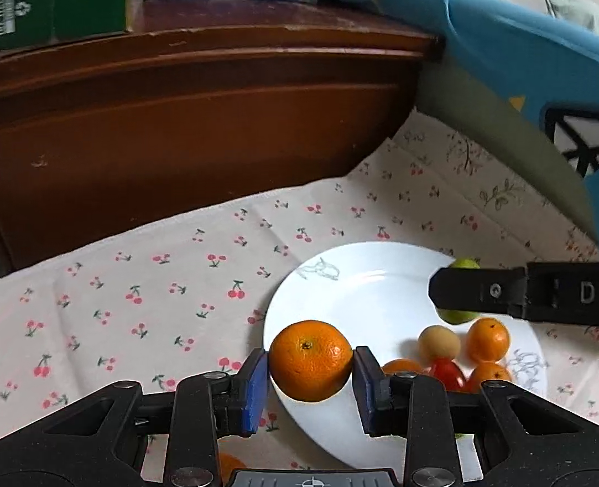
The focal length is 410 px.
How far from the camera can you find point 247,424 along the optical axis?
10.2 cm

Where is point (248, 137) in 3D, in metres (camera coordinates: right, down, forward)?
(-0.049, -0.101, 0.382)

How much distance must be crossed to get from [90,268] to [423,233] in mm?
301

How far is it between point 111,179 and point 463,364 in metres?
0.330

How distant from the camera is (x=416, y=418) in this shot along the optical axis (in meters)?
0.078

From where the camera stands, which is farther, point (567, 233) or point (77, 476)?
point (567, 233)

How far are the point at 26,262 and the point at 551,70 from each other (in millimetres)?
515

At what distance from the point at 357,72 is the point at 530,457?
0.386 meters

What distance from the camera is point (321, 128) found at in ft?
1.340

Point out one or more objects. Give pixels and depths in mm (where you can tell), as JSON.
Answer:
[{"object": "cherry-print cloth", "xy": [146, 285], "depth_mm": 295}, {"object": "tan fruit", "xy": [438, 342], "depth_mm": 255}, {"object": "white plate", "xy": [352, 282], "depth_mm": 315}, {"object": "green fruit", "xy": [459, 316]}, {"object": "wooden cabinet", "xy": [181, 119], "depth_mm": 340}]

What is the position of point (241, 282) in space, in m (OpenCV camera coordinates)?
(-0.044, 0.029, 0.311)

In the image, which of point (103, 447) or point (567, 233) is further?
point (567, 233)

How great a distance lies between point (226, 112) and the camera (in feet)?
1.165

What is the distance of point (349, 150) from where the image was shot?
0.442 meters

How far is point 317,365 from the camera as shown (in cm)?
13.4

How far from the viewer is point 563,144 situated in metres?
0.283

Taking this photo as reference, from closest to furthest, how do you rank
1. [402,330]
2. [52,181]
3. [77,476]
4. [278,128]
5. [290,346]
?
[77,476] → [290,346] → [402,330] → [52,181] → [278,128]

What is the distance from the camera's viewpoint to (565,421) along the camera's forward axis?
67 mm
